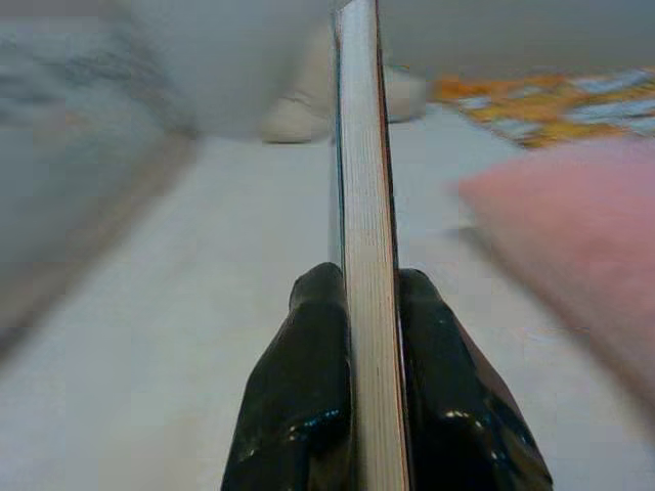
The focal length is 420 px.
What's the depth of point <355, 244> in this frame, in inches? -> 3.2 in
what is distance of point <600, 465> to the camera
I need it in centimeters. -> 24.9 cm
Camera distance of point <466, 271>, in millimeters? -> 415 mm
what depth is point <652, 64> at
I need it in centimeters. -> 86.0 cm
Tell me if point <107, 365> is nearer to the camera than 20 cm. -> no
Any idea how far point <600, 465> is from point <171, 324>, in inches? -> 14.9 in
